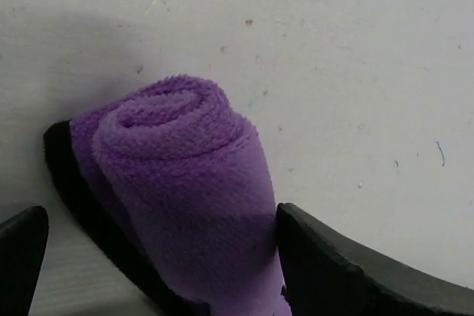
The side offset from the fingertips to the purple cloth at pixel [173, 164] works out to 5 mm right.
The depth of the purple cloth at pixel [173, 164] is 116 mm.
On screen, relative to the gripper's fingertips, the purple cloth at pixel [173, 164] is higher.
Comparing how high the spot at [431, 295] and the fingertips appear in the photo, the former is lower.
